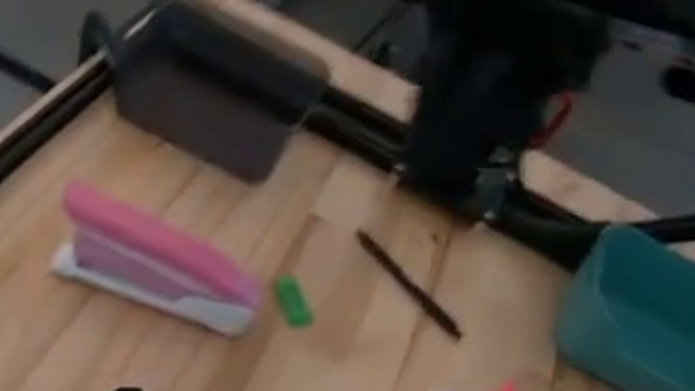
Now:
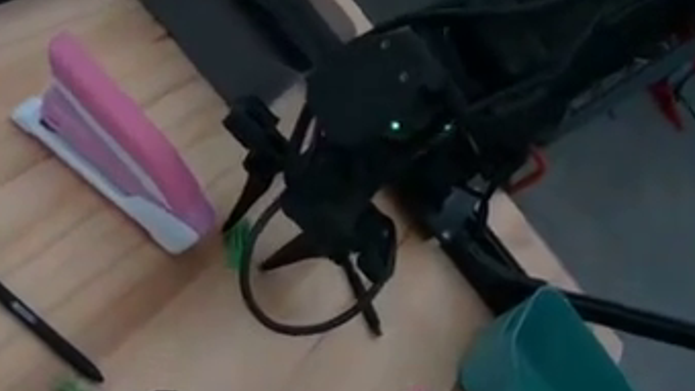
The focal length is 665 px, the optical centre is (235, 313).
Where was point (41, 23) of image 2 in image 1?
[50, 177]
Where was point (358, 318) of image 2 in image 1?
[433, 328]
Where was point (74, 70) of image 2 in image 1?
[90, 208]
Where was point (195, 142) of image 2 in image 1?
[220, 225]
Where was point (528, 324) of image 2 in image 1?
[608, 268]
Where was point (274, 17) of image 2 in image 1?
[251, 84]
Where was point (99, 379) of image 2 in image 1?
out of view
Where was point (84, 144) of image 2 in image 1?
[122, 268]
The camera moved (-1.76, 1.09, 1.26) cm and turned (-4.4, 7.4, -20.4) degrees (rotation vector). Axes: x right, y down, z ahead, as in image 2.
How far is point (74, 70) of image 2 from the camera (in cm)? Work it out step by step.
In image 1: (90, 208)
Lens distortion: small
Corrected for the turn = (90, 208) rotated by (4.4, -7.4, 20.4) degrees = (53, 89)
Shift in x = 53 − 74 = -21 px
Pixels from centre = 53 − 235 = -182 px
Depth = (focal length × move right − pixels from centre × move ahead) ÷ shift = (665 × (-1.76) − (-182) × 1.26) ÷ (-21) = (-1170.4 − (-229.32)) ÷ (-21) = -941.08 ÷ (-21) = 44.8 cm
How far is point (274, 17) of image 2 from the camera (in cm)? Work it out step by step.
In image 1: (251, 84)
Lens distortion: small
Corrected for the turn = (251, 84) rotated by (4.4, -7.4, 20.4) degrees = (256, 32)
Shift in x = 256 − 274 = -18 px
Pixels from centre = 256 − 235 = 21 px
Depth = (focal length × move right − pixels from centre × move ahead) ÷ shift = (665 × (-1.76) − 21 × 1.26) ÷ (-18) = (-1170.4 − 26.46) ÷ (-18) = -1196.86 ÷ (-18) = 66.5 cm
